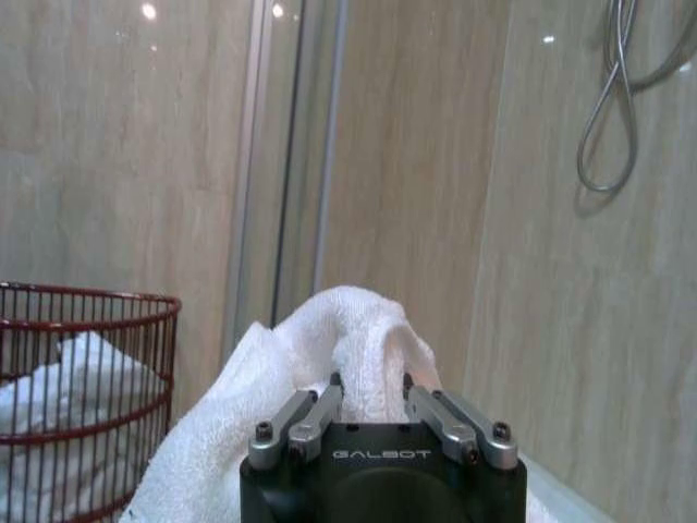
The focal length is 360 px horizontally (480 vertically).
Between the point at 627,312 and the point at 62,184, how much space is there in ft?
4.412

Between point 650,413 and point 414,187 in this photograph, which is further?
point 414,187

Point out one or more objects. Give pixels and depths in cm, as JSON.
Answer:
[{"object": "towel", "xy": [327, 361], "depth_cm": 21.3}, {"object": "hamper", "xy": [82, 398], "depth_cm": 62.4}]

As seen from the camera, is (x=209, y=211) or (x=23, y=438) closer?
(x=23, y=438)

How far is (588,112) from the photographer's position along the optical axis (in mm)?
1008

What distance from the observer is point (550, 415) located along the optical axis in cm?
101.6

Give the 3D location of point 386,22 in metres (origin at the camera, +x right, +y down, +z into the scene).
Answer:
(0.099, -0.556, 1.067)

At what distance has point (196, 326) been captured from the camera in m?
0.903

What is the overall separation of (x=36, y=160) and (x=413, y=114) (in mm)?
968

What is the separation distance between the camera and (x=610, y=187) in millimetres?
940

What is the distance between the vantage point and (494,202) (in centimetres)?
125.0

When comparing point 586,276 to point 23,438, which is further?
point 586,276

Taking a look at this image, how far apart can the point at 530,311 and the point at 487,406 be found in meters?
0.288

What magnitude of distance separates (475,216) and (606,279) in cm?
44.2

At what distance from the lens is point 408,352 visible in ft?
0.675

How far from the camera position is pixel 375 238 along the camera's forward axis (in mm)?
1112

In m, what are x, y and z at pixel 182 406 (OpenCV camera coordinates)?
(-0.435, 0.267, 0.897)

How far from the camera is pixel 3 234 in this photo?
73.2 centimetres
